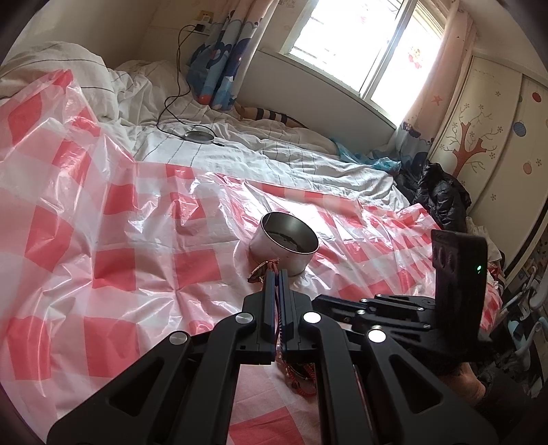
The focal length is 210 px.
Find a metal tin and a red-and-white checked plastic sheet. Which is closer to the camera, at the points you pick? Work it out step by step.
Metal tin: pixel (282, 237), depth ≈ 37.0 cm
Red-and-white checked plastic sheet: pixel (119, 252), depth ≈ 20.1 cm
Comparison: 20.1 < 37.0
Closer: red-and-white checked plastic sheet
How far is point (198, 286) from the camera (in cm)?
22.9
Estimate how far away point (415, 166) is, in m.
1.223
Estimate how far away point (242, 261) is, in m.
0.288
